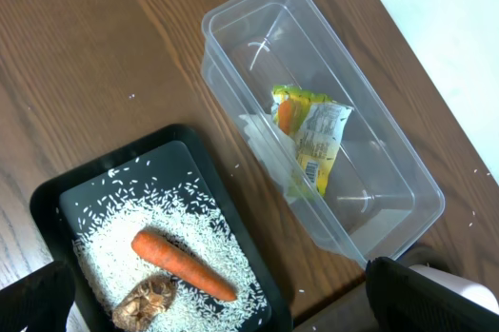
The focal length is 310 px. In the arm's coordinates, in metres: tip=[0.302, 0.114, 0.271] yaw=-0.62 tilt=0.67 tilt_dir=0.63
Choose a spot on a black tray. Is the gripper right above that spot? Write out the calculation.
Black tray: pixel (57, 225)
Spot straight below the gripper: (161, 233)
Gap right in the picture: about -0.113 m
Gap up in the picture: about 0.008 m
Picture right, in the arm's axes = (cos(yaw), sin(yaw)) = (cos(-0.62), sin(-0.62)) = (0.814, -0.581)
Picture up, in the arm's axes = (-sin(yaw), cos(yaw)) = (0.581, 0.814)
Move = gap right * picture right + gap up * picture up = -0.113 * (0.814, -0.581) + 0.008 * (0.581, 0.814) = (-0.087, 0.072) m
New position = tip + move = (0.302, 0.114) + (-0.087, 0.072) = (0.215, 0.186) m
Distance to move = sqrt((-0.087)^2 + 0.072^2) = 0.113 m
Lined up (within 0.02 m)? 0.113 >= 0.02, so no
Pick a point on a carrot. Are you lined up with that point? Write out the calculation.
Carrot: pixel (152, 246)
Spot straight below the gripper: (161, 233)
Gap right in the picture: about -0.011 m
Gap up in the picture: about -0.013 m
Picture right, in the arm's axes = (cos(yaw), sin(yaw)) = (cos(-0.62), sin(-0.62)) = (0.814, -0.581)
Picture up, in the arm's axes = (-sin(yaw), cos(yaw)) = (0.581, 0.814)
Move = gap right * picture right + gap up * picture up = -0.011 * (0.814, -0.581) + (-0.013) * (0.581, 0.814) = (-0.017, -0.004) m
New position = tip + move = (0.302, 0.114) + (-0.017, -0.004) = (0.285, 0.110) m
Distance to move = sqrt((-0.017)^2 + (-0.004)^2) = 0.017 m
Lined up (within 0.02 m)? 0.017 < 0.02, so yes
